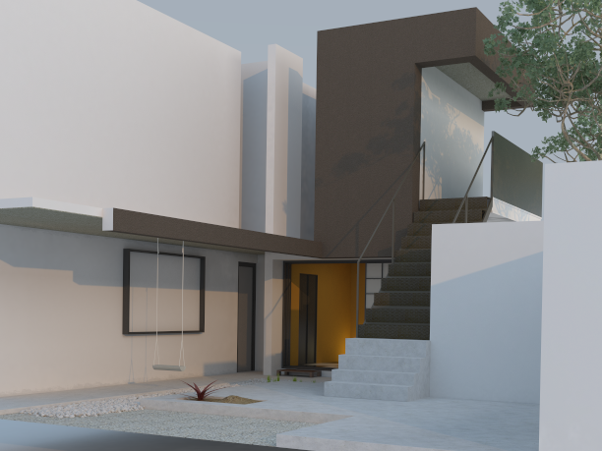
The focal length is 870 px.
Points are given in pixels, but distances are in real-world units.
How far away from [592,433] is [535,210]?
10140mm

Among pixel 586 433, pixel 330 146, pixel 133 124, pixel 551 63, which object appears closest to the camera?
pixel 586 433

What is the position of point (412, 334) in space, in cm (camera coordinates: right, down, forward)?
(149, 145, 1148)

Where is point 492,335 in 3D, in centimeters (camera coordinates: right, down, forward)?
(240, 138, 1077)

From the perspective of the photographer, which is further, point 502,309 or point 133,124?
point 133,124

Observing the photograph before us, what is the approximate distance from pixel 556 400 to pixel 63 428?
28.8 feet

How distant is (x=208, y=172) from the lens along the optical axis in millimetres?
15118

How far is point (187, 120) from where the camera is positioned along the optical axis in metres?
14.7

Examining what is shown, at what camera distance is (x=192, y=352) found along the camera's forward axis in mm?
14490

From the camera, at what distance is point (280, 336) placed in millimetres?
15439

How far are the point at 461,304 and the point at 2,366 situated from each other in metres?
5.89

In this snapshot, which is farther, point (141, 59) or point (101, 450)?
point (141, 59)

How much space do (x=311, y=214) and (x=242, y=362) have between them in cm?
387

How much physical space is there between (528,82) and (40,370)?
8568 millimetres

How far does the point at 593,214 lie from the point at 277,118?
972 cm

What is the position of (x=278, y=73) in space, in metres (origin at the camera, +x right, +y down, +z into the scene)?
(-0.38, -2.65, 15.71)

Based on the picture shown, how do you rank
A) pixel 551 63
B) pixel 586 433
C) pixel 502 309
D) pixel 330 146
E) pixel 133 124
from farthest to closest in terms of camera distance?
pixel 330 146 > pixel 133 124 > pixel 551 63 > pixel 502 309 > pixel 586 433

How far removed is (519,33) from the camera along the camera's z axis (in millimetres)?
12450

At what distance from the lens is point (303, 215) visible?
18015 mm

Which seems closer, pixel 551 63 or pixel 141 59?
pixel 551 63

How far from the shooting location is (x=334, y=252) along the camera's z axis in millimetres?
14357

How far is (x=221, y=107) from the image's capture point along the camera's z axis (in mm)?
15565

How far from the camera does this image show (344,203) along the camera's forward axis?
1435 centimetres
